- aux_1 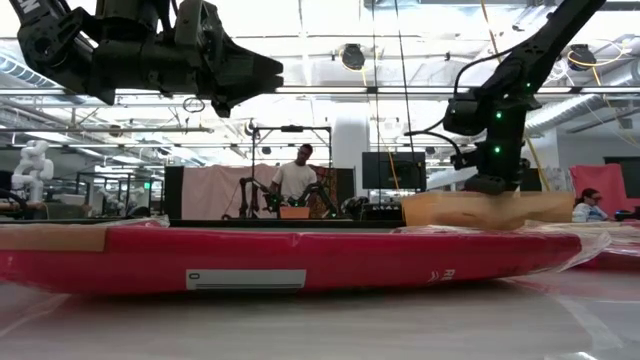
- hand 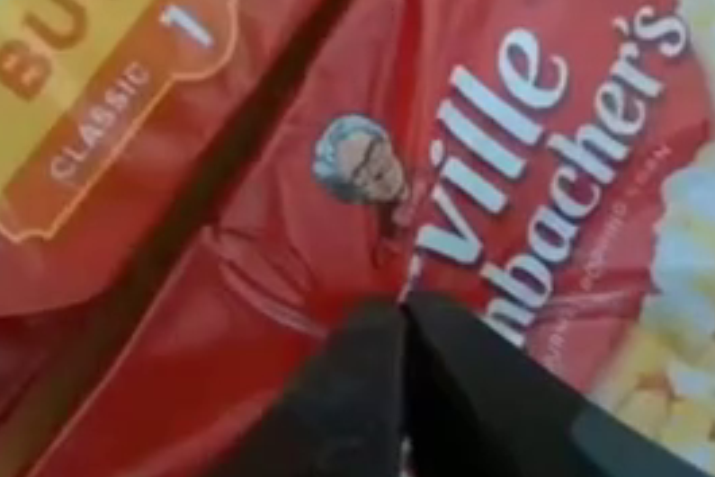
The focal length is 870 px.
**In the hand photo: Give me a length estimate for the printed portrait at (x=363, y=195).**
1.4cm

